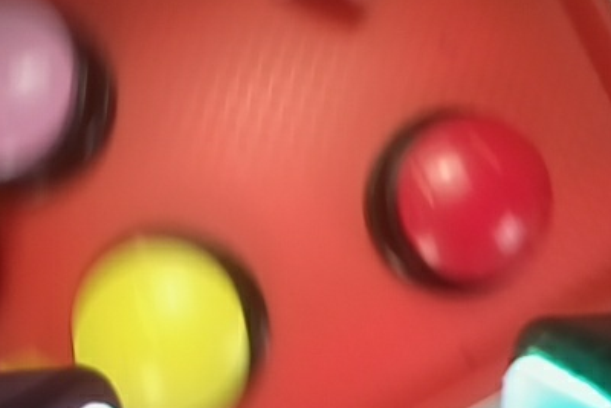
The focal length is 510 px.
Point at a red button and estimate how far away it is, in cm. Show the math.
Position in the image: (472, 181)
Edge pixels: (472, 118), (472, 283)
Apparent span = 283 - 118 = 165 px
Real span ≈ 7.2 cm
Depth = focal length × real span / apparent span = 510 × 7.2 / 165 = 22.3 cm
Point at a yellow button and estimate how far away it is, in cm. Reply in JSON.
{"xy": [159, 324], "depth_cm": 20.3}
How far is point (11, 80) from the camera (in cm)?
21.0
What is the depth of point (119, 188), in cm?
23.3
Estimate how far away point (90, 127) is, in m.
0.226
